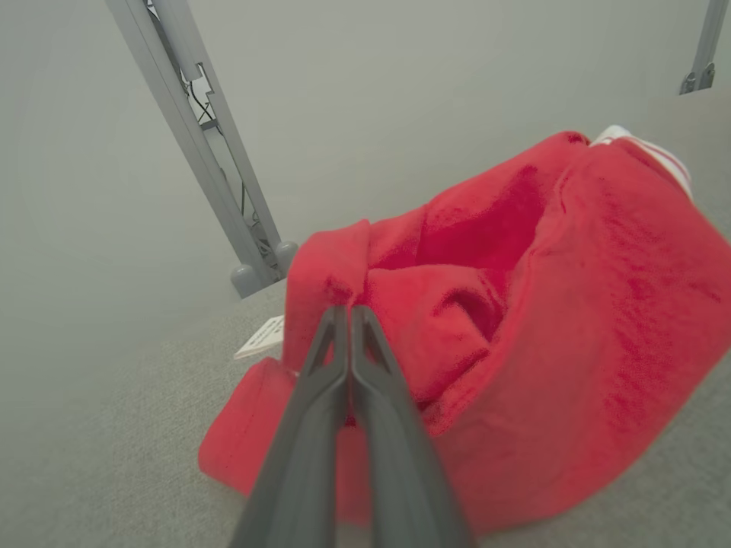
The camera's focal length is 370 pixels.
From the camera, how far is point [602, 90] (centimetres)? Approx. 71.6cm.
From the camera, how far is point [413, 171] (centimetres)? Approx. 62.1cm.
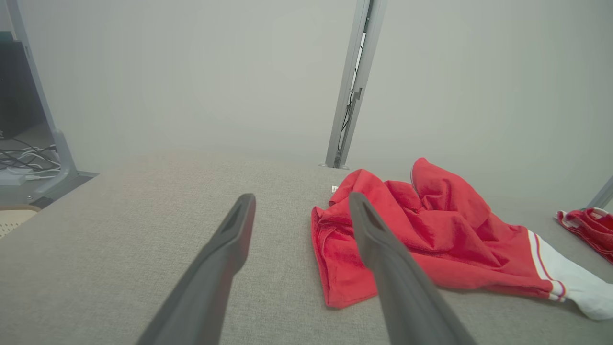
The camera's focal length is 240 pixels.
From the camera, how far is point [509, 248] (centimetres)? Approx. 30.9cm.
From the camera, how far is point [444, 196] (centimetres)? Approx. 31.9cm.
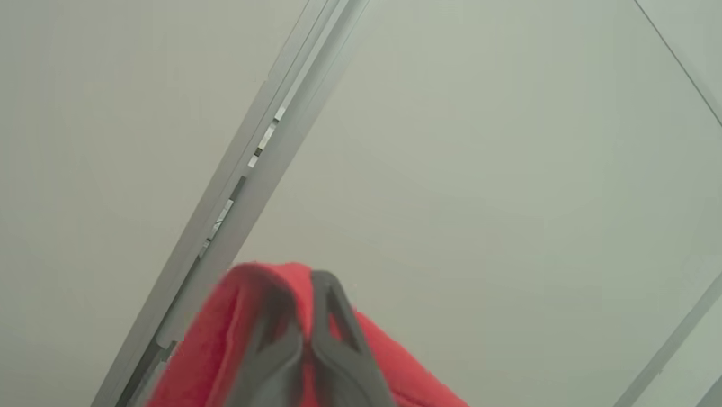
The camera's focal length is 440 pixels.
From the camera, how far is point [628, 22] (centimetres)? Approx. 66.2cm.
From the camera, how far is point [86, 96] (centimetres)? Approx. 40.2cm.
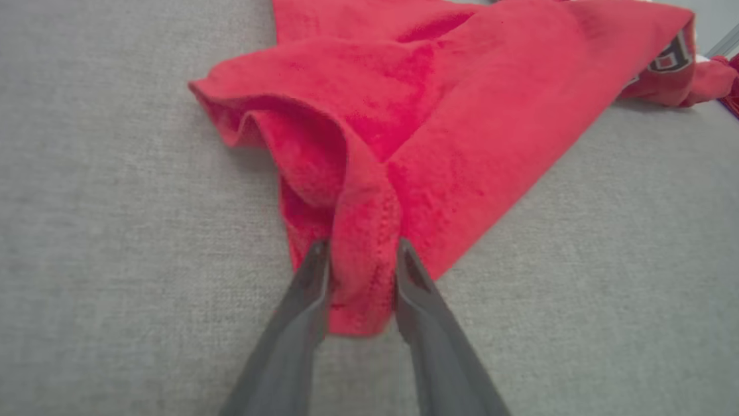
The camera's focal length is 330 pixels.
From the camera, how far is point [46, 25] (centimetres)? Approx. 11.7cm.
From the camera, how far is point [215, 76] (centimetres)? Approx. 10.6cm.
